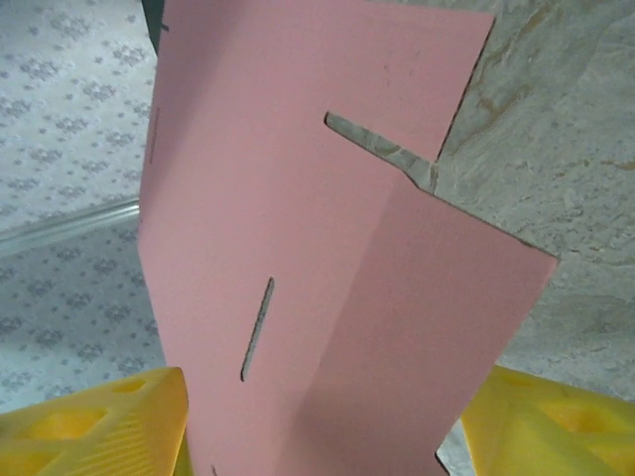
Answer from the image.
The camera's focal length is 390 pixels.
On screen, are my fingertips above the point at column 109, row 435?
yep
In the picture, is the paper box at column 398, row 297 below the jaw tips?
nope
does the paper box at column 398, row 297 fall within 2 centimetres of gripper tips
nope
